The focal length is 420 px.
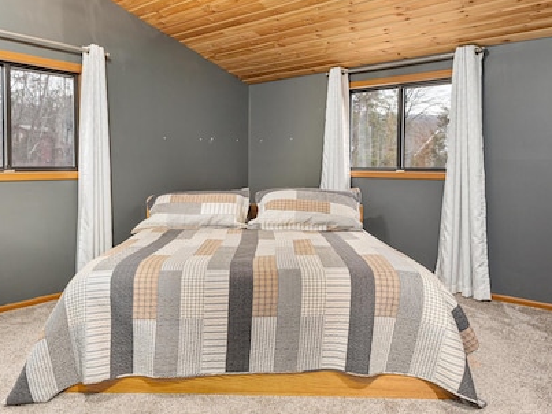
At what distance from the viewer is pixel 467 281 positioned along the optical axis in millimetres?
3405

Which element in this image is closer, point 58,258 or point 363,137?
point 58,258

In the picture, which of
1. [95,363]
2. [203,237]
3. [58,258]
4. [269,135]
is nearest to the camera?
[95,363]

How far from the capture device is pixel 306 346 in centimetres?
186

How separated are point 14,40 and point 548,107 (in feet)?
12.7

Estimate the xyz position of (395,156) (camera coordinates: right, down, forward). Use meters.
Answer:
(1.07, -0.47, 3.87)

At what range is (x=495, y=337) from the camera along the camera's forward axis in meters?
2.69

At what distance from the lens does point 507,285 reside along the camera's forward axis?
342 cm

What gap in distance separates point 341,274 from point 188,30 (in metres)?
2.66

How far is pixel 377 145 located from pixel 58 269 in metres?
2.95

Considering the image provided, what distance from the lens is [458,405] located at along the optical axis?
6.23 feet

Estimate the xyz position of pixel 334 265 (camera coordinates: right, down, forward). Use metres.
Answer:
(0.26, 0.26, 1.96)

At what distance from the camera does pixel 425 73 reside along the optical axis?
3.57 metres

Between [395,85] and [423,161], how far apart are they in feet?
2.36

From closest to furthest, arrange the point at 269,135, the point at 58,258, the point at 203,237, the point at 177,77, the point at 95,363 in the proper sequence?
the point at 95,363 → the point at 203,237 → the point at 58,258 → the point at 177,77 → the point at 269,135

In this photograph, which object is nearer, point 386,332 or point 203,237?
point 386,332

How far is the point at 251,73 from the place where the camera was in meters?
4.22

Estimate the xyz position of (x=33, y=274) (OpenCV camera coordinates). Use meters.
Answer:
(-1.79, 0.49, 2.96)

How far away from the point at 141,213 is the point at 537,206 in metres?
3.13

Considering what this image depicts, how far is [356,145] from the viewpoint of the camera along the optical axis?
4077 mm

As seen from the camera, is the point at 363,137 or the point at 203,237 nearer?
the point at 203,237

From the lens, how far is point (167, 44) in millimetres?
3646

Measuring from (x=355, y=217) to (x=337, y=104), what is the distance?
4.21 feet
